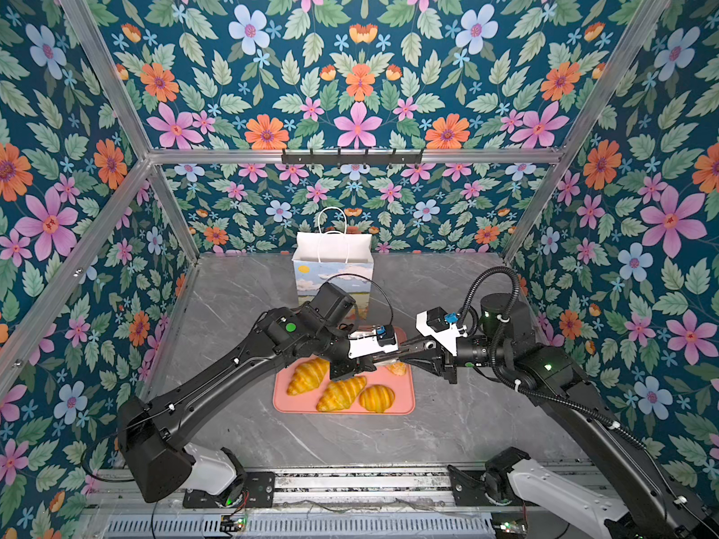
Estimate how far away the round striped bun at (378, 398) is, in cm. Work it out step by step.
Opposite edges: (362, 390), (393, 405)
True size: about 8.9 cm
Apparent size = sqrt((393 - 362)^2 + (405 - 390)^2) = 34 px
Focal length: about 330 px
Depth = focal length * true size / apparent size = 330 * 8.9 / 34 = 86.4 cm
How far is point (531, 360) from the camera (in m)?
0.492
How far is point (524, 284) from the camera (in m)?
1.182
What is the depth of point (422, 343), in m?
0.616
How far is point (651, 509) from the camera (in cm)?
39.4
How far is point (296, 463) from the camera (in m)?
0.800
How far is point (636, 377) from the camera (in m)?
0.755
